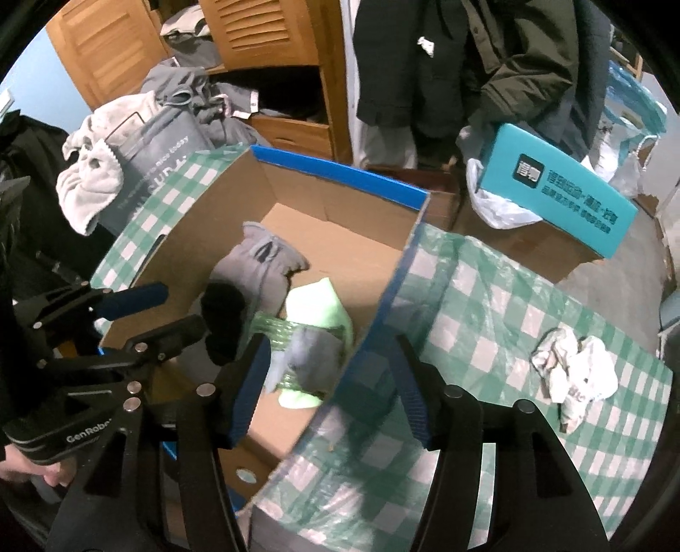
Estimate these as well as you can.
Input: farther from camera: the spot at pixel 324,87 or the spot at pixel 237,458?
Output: The spot at pixel 324,87
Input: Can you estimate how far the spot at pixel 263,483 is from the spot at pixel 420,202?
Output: Around 0.300 m
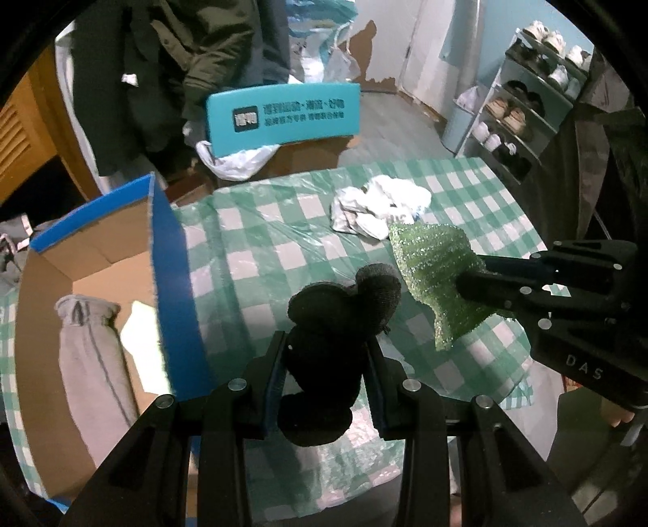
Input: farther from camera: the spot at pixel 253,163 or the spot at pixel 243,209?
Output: The spot at pixel 253,163
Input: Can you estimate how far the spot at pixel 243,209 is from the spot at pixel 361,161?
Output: Around 0.821 m
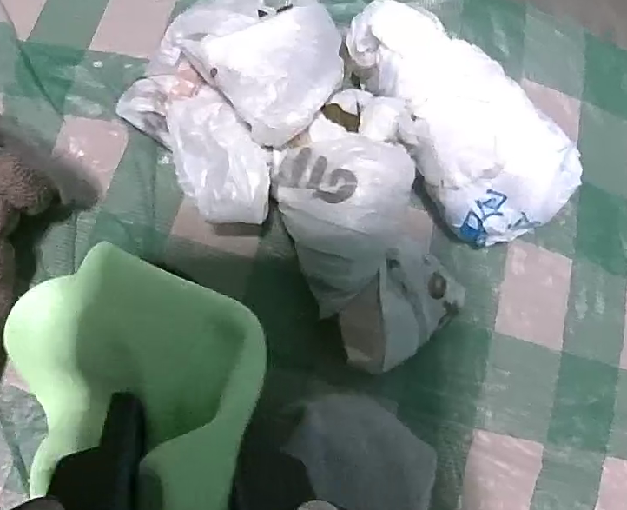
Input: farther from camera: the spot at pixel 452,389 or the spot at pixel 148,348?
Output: The spot at pixel 452,389
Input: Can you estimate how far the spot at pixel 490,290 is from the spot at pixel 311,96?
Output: Around 0.092 m
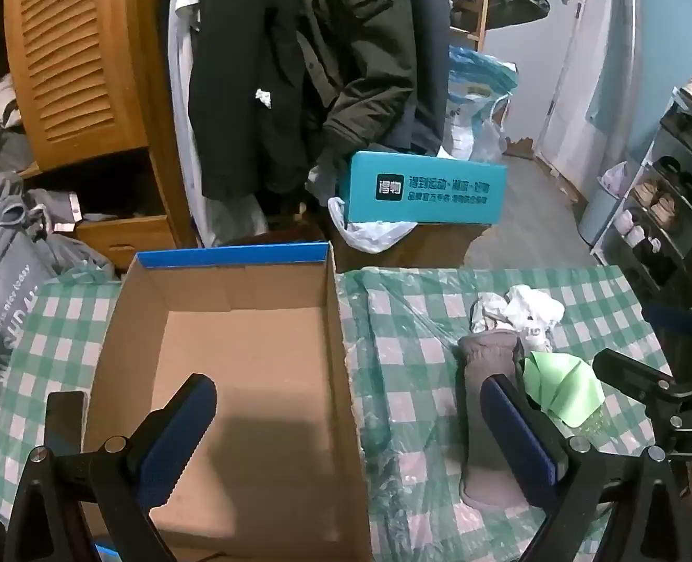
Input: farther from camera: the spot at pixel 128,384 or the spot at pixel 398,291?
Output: The spot at pixel 398,291
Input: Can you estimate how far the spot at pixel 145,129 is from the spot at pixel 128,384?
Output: Around 0.556 m
